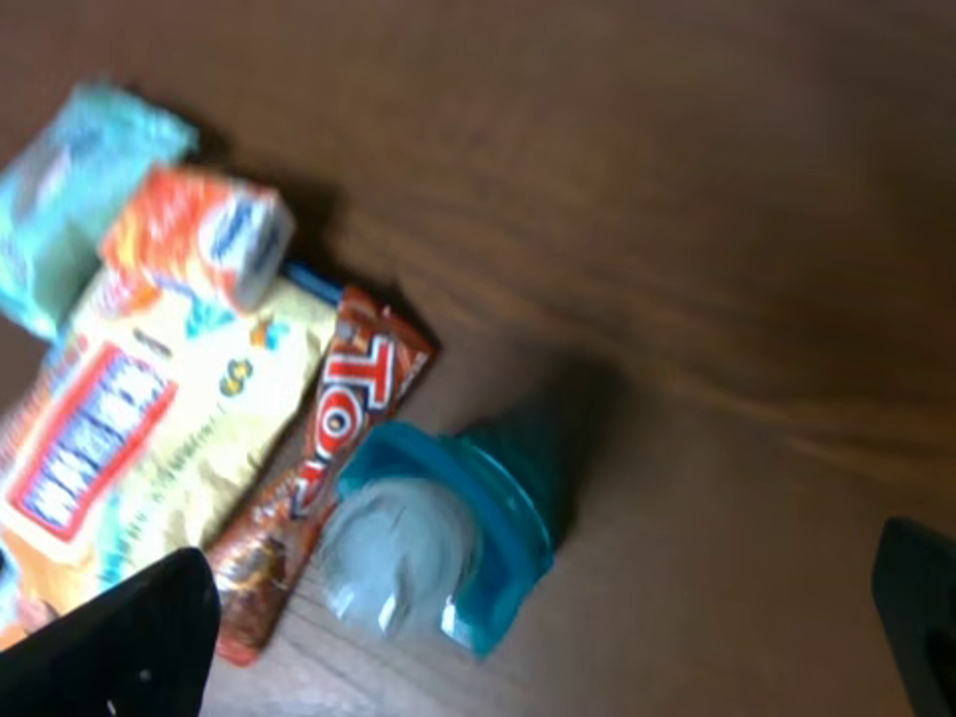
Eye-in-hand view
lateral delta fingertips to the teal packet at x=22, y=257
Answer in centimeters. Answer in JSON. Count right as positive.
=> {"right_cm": -24.1}
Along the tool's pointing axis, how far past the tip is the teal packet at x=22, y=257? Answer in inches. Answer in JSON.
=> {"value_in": 8.7}
